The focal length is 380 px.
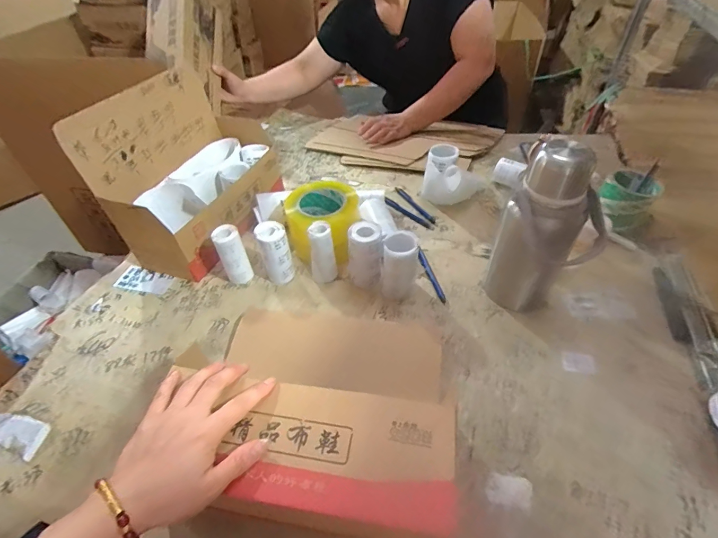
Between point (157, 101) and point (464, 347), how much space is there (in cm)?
65.5

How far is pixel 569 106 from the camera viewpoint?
6.964 feet

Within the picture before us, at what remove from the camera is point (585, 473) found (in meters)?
0.434

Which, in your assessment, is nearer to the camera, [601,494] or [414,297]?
[601,494]

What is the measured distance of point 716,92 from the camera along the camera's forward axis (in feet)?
3.613

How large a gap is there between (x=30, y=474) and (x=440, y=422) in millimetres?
495

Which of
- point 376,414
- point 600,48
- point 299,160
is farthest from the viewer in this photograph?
point 600,48

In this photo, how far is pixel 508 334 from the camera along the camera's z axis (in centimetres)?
56.5

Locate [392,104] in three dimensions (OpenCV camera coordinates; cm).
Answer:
(11.4, -56.0, 130.7)

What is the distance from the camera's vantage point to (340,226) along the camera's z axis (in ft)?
2.153

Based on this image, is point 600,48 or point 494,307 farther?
point 600,48

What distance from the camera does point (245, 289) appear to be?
65.8cm

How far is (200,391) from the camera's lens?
369 mm

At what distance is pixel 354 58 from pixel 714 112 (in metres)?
1.003

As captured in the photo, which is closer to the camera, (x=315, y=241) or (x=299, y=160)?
(x=315, y=241)

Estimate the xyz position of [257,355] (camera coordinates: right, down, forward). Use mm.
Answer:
(-146, 124, 553)

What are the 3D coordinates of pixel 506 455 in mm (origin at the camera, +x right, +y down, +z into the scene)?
(175, 222, 456)

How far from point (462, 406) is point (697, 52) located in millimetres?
1440

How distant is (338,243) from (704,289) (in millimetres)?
566

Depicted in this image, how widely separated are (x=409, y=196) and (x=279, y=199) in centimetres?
26.9

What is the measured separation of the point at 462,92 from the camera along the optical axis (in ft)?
3.434

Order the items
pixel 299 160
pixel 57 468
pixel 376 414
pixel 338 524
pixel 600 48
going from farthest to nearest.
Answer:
pixel 600 48 > pixel 299 160 > pixel 57 468 > pixel 338 524 > pixel 376 414

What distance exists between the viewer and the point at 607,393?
49.5 cm
